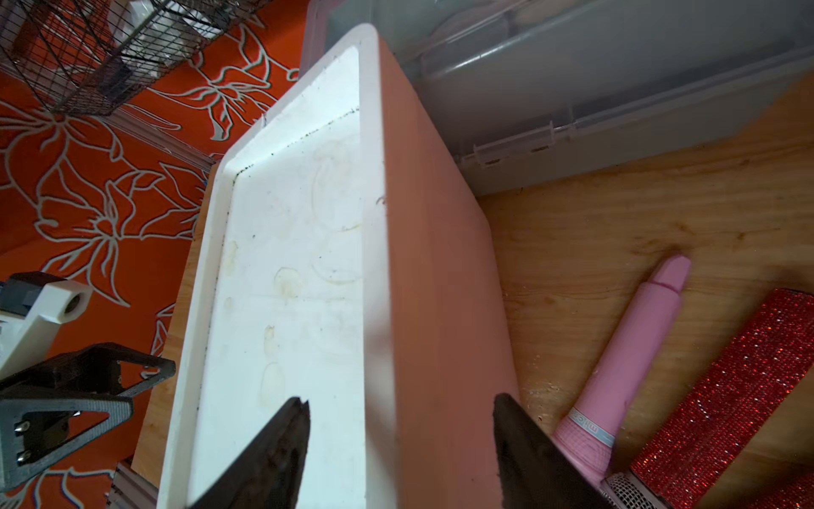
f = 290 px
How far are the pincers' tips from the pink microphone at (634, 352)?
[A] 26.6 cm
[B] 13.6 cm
[A] 26.6 cm

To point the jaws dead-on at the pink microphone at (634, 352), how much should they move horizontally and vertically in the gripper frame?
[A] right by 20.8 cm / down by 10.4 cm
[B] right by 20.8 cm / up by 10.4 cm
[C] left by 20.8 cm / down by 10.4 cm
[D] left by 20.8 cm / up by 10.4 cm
[A] right by 20.8 cm / down by 10.4 cm

